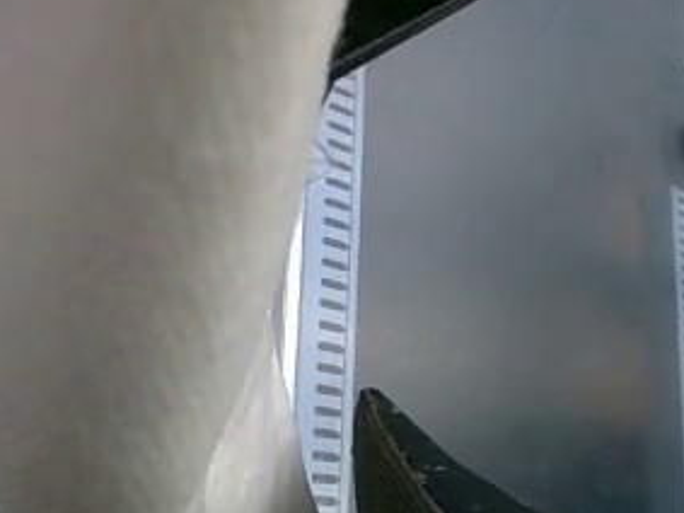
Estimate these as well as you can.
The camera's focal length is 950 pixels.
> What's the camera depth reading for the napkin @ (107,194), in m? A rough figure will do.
About 0.05 m
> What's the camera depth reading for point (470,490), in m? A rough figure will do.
About 0.11 m
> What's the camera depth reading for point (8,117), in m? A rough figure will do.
About 0.05 m
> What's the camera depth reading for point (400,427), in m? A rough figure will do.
About 0.13 m
